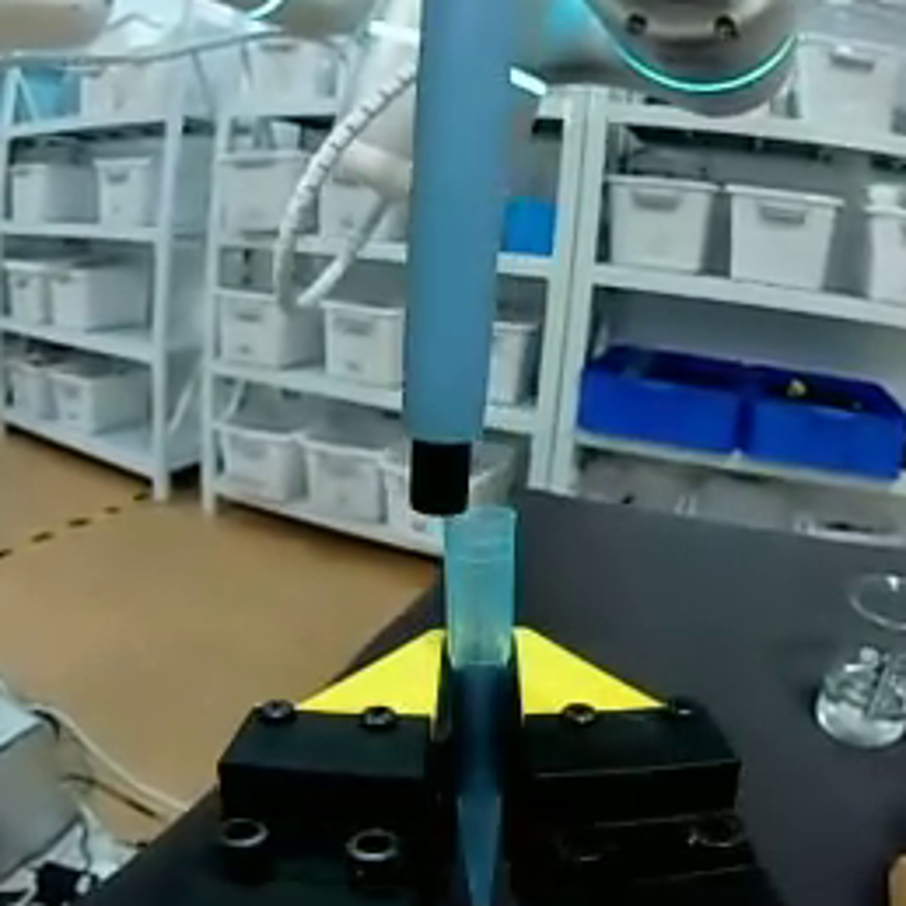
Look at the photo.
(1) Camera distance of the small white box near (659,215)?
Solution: 181.8 centimetres
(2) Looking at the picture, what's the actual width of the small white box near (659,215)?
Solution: 25.3 centimetres
